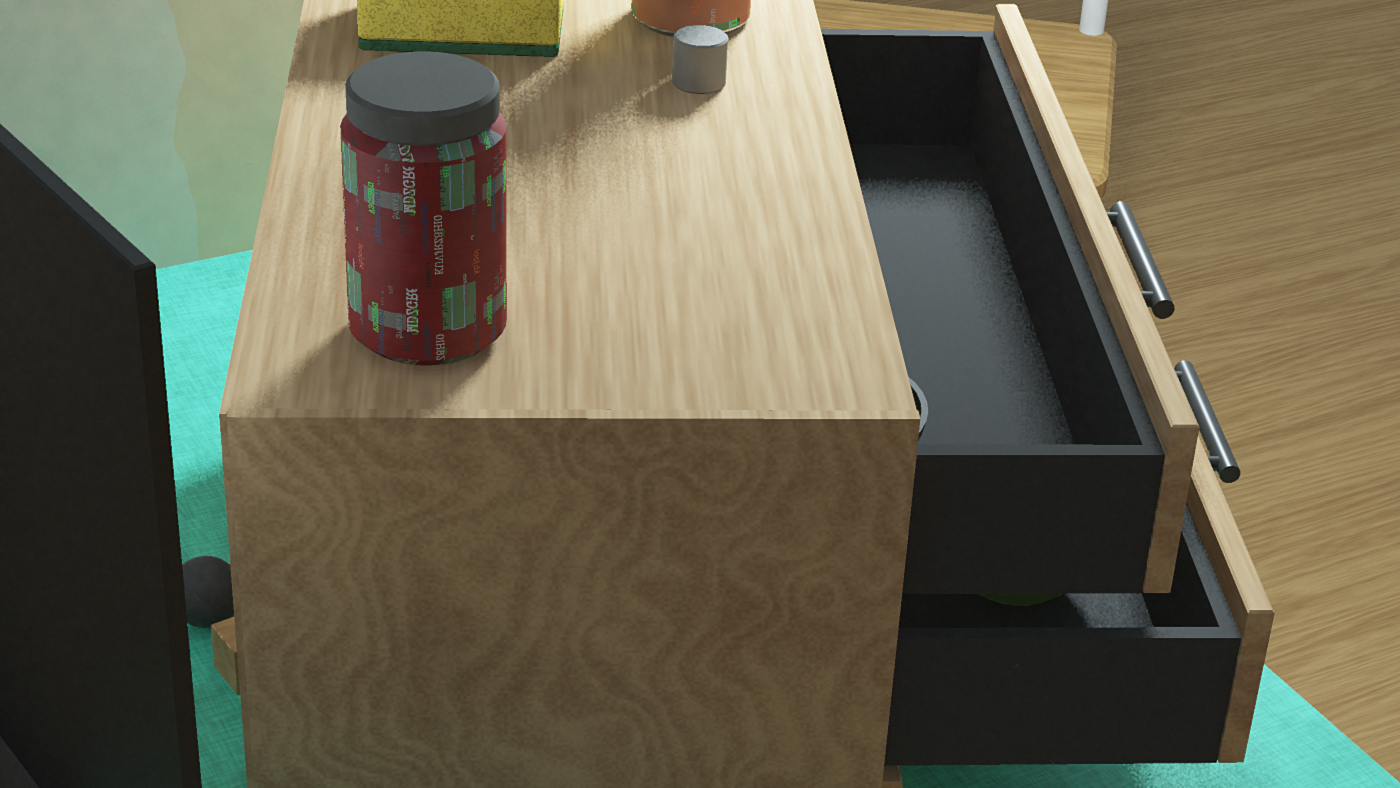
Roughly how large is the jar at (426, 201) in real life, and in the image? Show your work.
Real size ~ 12.8 cm
Edge pixels: (420, 52), (433, 364)
Size in pixels = sqrt((433 - 420)**2 + (364 - 52)**2) = 312 px
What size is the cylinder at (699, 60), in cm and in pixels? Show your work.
Real size ~ 3.6 cm
Edge pixels: (698, 93), (701, 25)
Size in pixels = sqrt((701 - 698)**2 + (93 - 25)**2) = 68 px
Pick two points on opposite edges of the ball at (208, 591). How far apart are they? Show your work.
Real size ~ 3.7 cm
Edge pixels: (205, 556), (211, 624)
Size in pixels = sqrt((211 - 205)**2 + (624 - 556)**2) = 68 px
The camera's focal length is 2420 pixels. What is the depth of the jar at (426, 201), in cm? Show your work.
Depth = focal length * real size / size in pixels = 2420 * 12.8 / 312 = 99.3 cm
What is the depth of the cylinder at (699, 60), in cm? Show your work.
Depth = focal length * real size / size in pixels = 2420 * 3.6 / 68 = 128.1 cm
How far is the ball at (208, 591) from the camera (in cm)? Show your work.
Depth = focal length * real size / size in pixels = 2420 * 3.7 / 68 = 131.7 cm
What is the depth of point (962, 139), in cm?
143.1
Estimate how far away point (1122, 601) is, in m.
1.22
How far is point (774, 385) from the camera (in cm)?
101.1
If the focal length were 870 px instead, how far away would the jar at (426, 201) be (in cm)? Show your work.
Depth = focal length * real size / size in pixels = 870 * 12.8 / 312 = 35.7 cm
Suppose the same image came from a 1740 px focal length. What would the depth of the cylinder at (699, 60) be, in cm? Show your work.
Depth = focal length * real size / size in pixels = 1740 * 3.6 / 68 = 92.1 cm
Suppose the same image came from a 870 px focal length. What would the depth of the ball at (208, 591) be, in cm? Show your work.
Depth = focal length * real size / size in pixels = 870 * 3.7 / 68 = 47.3 cm
